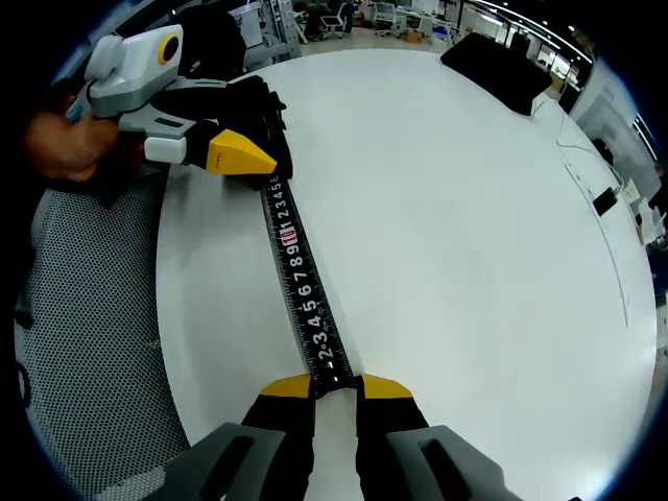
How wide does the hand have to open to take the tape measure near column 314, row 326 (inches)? About 0.8in, judging by the image.
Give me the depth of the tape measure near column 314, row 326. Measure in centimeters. 11.4cm, roughly.
